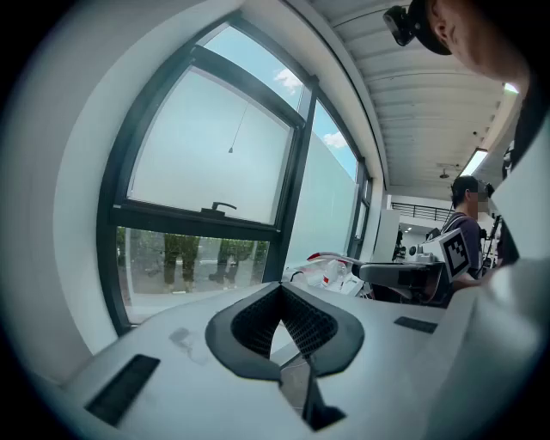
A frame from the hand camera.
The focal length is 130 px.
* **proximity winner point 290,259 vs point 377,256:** Point 290,259.
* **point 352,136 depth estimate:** 1.58 m.
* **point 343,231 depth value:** 1.86 m.
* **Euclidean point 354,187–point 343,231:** 0.82 m.
